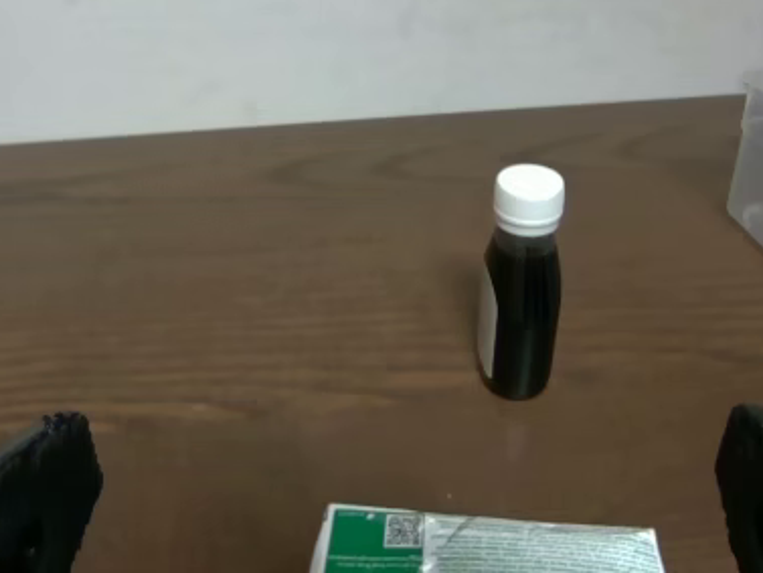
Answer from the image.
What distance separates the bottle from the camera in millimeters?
289 mm.
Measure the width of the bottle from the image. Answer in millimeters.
35 mm.
